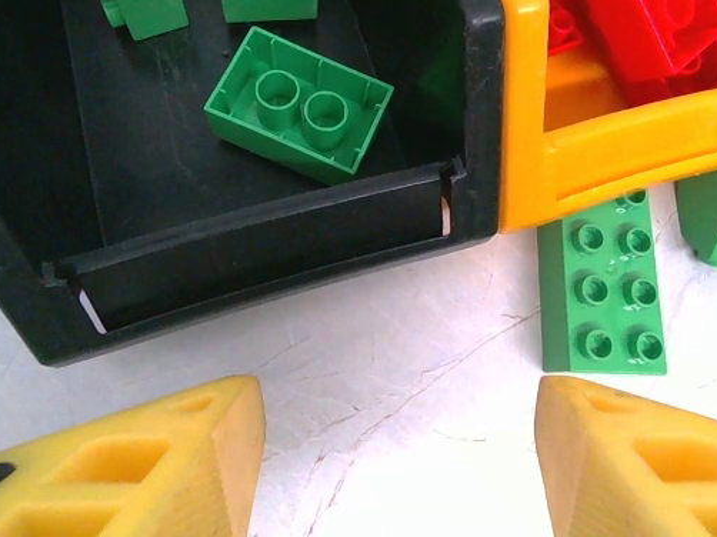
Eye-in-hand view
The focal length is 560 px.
**Question:** Should a hand pushing the flat green lego at <603, 299> toward the gripper rest on its left side, camera's view?
**Answer:** no

**Question:** If I push the flat green lego at <603, 299> from its right side, will it move toward the centre or away from the centre of the photo?
**Answer:** toward the centre

